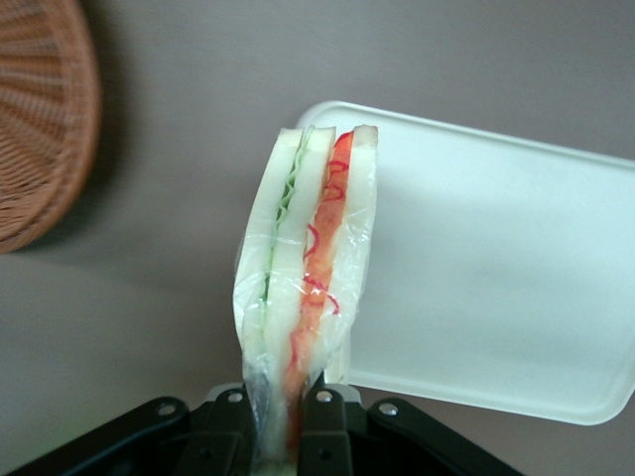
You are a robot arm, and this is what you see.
Calculate the distance from the sandwich @ <308, 288> to the basket @ <39, 119>.
A. 916 mm B. 633 mm C. 438 mm D. 303 mm
-> D. 303 mm
What is the direct line distance between the surface at <522, 24> and the surface at <369, 378>?
A. 678 mm B. 341 mm
-> B. 341 mm
Which has the larger distance to the camera, the sandwich @ <308, 288> or the surface at <497, 407>?
A. the surface at <497, 407> B. the sandwich @ <308, 288>
-> A. the surface at <497, 407>
Pick the farther one: the surface at <257, 426> or the surface at <283, 84>.
A. the surface at <257, 426> B. the surface at <283, 84>
-> B. the surface at <283, 84>
